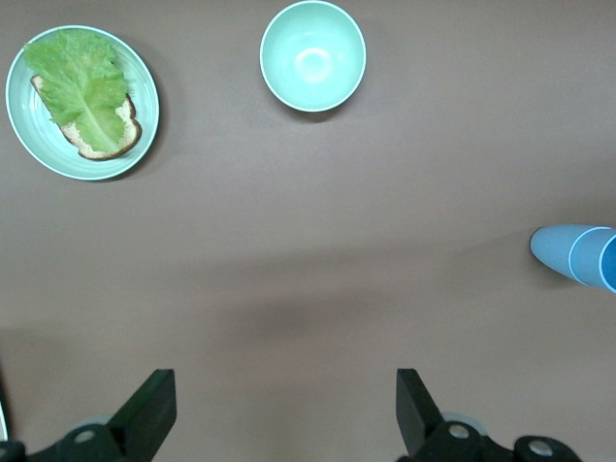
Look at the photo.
Query: need distance point [581, 239] to point [31, 236]
Give it in centimeters.
Result: 75.8
Query: Please report the distance between the lens and point [141, 146]. Give it in centimeters.
Result: 52.4
Query: How far away does point [31, 236] sit from the point where this was shot? Give it in centimeters.
Result: 54.8
Query: Determine whether point [28, 183] is located at a distance greater than 40 centimetres from the camera.
Result: yep
